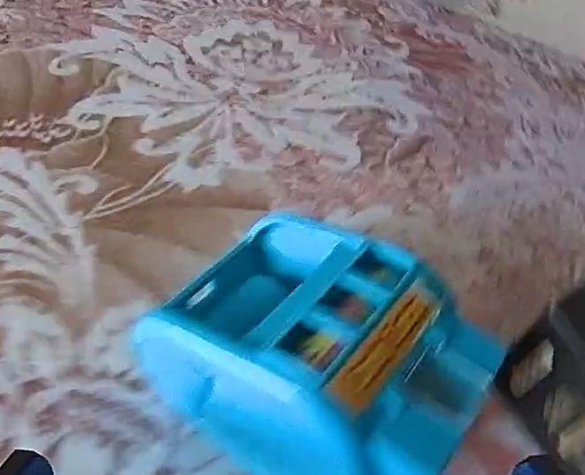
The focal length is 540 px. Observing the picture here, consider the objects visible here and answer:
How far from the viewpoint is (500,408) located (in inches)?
6.20

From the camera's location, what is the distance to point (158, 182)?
0.188 m

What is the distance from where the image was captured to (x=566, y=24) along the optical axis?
59.8 centimetres

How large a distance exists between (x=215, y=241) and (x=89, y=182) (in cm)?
5.1

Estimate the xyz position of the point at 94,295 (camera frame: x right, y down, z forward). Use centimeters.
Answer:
(-5.9, 1.7, 15.3)

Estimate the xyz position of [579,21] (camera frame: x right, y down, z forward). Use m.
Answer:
(0.366, -0.288, 0.593)

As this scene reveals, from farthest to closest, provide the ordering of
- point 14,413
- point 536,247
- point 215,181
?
point 536,247, point 215,181, point 14,413

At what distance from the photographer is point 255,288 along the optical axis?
0.146m

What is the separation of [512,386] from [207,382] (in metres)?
0.095

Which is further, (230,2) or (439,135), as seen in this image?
(230,2)

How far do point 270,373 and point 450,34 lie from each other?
0.321m

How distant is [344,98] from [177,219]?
0.114 metres

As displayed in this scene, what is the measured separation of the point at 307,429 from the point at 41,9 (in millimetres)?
264

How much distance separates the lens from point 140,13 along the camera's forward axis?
0.269 meters

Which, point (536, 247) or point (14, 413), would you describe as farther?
point (536, 247)

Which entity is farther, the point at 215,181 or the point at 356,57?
the point at 356,57

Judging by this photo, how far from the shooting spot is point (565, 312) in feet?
0.447

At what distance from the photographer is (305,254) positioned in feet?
0.465

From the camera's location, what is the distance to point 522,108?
30.3 centimetres

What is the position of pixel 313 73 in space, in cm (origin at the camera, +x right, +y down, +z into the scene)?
(1.0, -8.2, 26.2)

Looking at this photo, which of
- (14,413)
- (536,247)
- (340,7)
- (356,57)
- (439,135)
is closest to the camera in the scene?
(14,413)

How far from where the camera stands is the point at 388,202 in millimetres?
209

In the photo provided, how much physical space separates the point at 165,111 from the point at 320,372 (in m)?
0.150
